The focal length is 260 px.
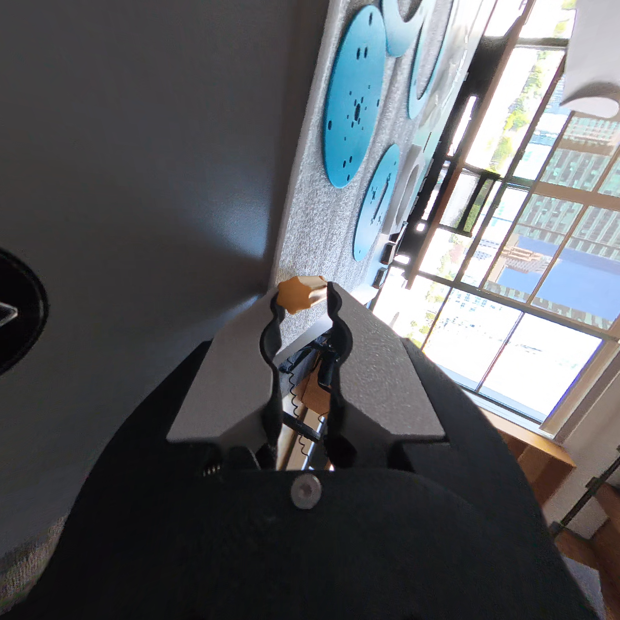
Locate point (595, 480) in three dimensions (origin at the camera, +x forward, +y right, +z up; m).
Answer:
(2.375, 2.605, -1.561)

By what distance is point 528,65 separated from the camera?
2665mm

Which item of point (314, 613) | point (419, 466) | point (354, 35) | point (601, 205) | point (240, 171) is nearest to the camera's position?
point (314, 613)

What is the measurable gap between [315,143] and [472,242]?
11.855 feet

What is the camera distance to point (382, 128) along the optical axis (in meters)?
0.204

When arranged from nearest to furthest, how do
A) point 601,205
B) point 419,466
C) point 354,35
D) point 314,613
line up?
point 314,613
point 419,466
point 354,35
point 601,205

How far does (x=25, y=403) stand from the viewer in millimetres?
64

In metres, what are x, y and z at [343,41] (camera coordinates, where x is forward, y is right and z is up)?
(0.113, 0.014, 0.116)

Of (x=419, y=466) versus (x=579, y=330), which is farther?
(x=579, y=330)

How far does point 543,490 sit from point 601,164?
3.348 m

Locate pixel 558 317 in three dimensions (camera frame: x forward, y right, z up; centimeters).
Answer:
(284.4, 272.0, -8.6)

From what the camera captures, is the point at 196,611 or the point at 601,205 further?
the point at 601,205

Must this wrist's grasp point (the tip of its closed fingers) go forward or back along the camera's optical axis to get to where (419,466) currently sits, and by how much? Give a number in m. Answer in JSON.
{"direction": "back", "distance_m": 0.096}

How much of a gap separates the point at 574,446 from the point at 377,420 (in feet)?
13.395

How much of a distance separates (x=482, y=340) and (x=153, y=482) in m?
3.853

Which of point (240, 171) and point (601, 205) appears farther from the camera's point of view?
point (601, 205)

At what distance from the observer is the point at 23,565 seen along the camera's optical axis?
0.083 m

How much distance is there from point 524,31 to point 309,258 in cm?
431.9

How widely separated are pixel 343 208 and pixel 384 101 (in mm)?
81

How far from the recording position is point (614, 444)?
2579 millimetres

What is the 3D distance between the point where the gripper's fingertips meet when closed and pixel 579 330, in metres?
3.896

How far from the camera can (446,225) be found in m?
1.895

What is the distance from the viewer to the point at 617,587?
2.399 metres

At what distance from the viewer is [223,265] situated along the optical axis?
0.107 metres

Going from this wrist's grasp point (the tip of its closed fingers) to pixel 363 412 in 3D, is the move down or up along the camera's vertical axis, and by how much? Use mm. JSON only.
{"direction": "down", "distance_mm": 40}

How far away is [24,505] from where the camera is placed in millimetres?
73

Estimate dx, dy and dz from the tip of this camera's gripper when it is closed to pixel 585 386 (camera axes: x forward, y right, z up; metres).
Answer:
(2.535, 2.853, -0.802)
